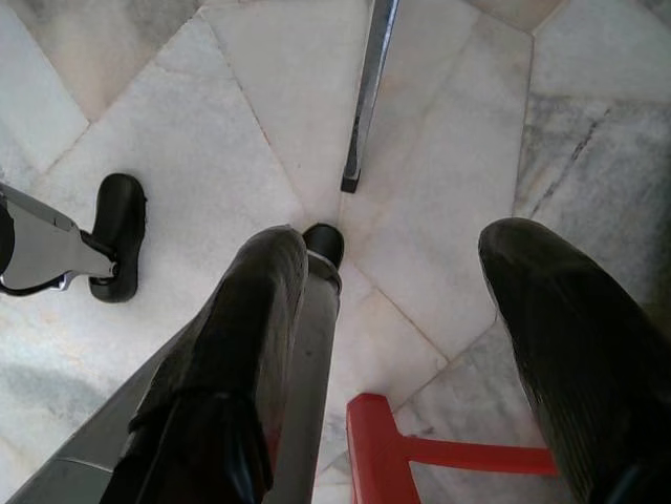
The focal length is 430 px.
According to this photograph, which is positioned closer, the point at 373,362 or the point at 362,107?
the point at 362,107

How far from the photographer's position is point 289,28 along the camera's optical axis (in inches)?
22.88

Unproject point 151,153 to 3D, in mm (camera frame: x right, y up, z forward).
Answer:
(-267, 130, 614)

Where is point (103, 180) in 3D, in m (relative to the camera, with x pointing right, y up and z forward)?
(-0.343, 0.094, 0.624)

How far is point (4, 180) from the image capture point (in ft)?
2.051

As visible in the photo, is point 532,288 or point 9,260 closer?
point 532,288

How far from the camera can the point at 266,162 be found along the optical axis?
61.0 centimetres

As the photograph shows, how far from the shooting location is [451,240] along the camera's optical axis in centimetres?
62.5

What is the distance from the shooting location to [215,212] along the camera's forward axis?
625mm

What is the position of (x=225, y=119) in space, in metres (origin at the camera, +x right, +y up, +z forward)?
(-0.155, 0.177, 0.602)

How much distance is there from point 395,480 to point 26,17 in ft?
2.577

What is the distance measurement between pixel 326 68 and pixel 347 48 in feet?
0.128

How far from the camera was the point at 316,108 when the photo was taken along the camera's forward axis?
59.6cm

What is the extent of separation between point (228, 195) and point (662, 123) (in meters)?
0.637

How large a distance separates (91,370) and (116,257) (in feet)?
0.680

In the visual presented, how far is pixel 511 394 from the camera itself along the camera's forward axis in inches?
25.99

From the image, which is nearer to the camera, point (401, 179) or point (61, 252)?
point (61, 252)

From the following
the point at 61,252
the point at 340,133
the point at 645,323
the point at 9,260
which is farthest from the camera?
the point at 340,133

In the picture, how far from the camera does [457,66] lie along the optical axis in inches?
23.17

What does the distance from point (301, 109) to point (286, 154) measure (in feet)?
0.216

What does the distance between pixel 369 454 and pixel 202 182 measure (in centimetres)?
44.1

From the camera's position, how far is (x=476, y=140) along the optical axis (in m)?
0.605

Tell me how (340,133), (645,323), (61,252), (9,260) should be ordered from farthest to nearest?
(340,133)
(61,252)
(9,260)
(645,323)
